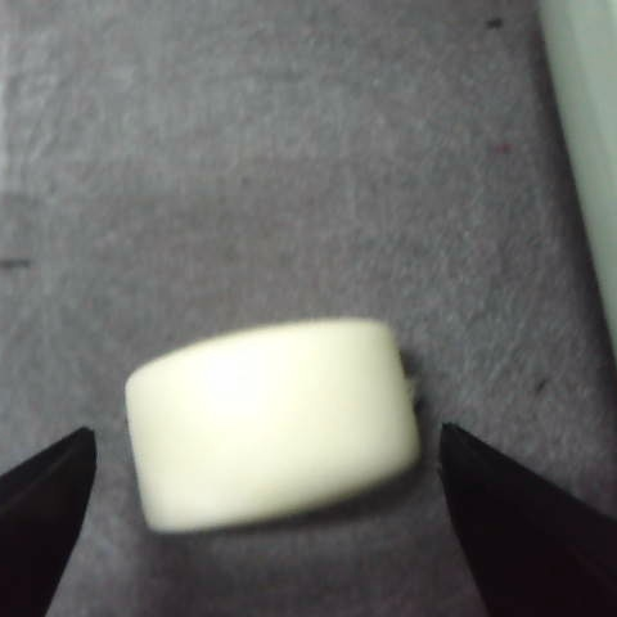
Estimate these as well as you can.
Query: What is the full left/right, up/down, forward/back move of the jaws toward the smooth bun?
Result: right by 0.0 centimeters / up by 1.0 centimeters / back by 0.6 centimeters
